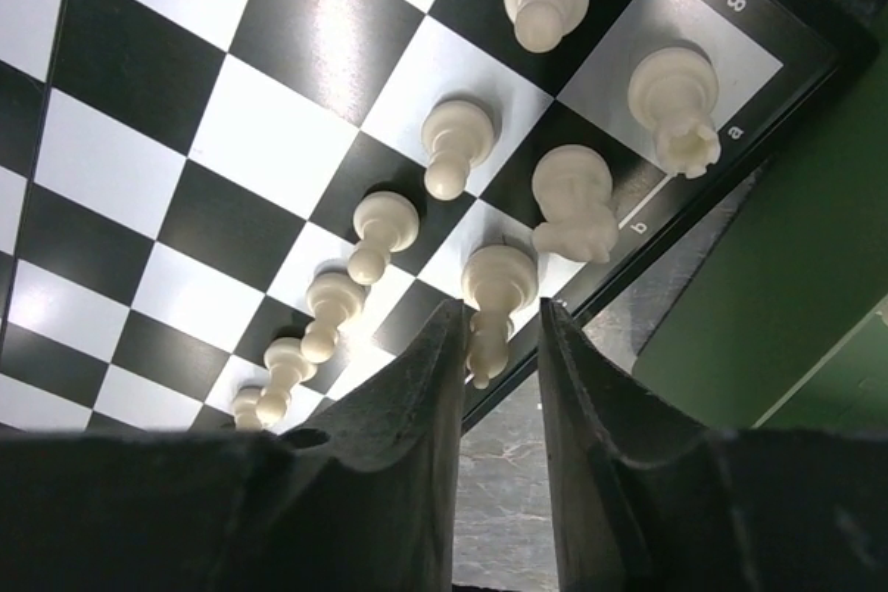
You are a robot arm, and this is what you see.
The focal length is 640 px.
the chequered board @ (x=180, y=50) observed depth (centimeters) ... 13.5
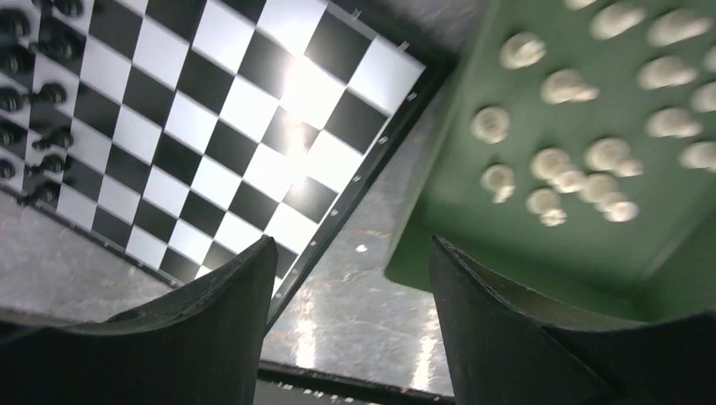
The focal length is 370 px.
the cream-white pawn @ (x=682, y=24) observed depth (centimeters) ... 18.7
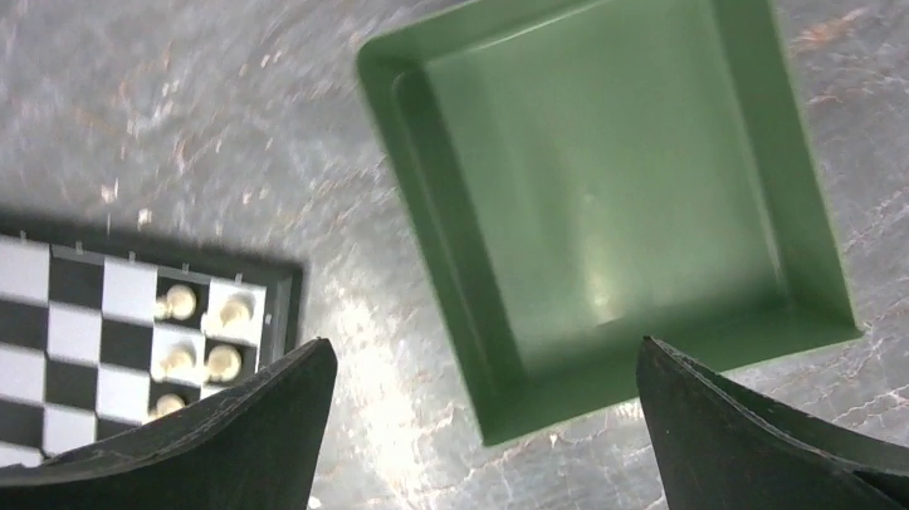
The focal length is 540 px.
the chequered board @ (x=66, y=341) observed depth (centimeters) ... 31.7
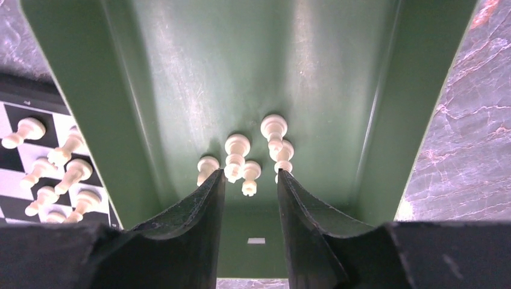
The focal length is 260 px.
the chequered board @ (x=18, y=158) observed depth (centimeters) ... 20.0
